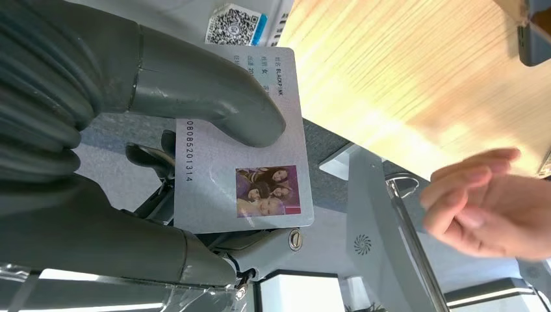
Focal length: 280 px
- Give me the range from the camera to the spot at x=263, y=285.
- 3.370m
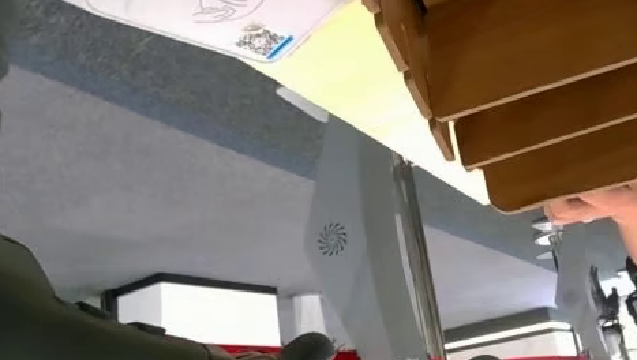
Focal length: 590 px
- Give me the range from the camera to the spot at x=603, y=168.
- 0.241m
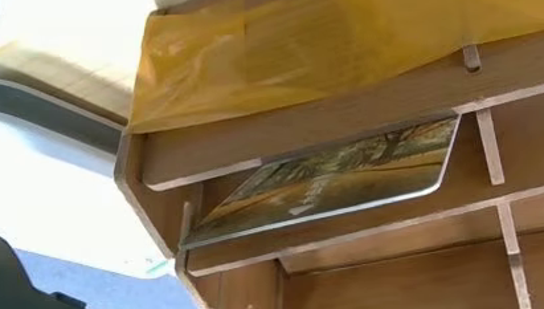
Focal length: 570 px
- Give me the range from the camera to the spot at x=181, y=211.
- 0.191m
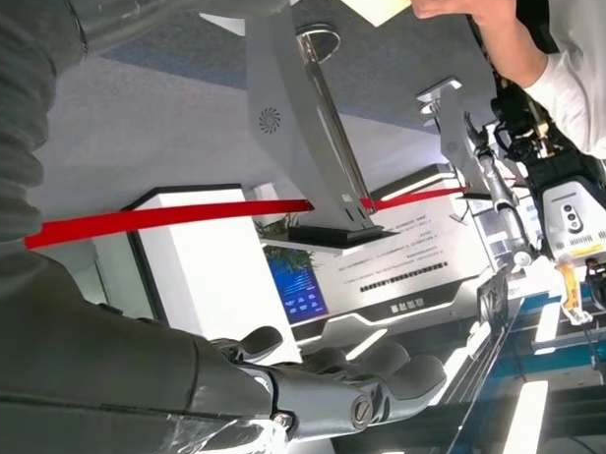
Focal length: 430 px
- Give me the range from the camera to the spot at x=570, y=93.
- 0.871m
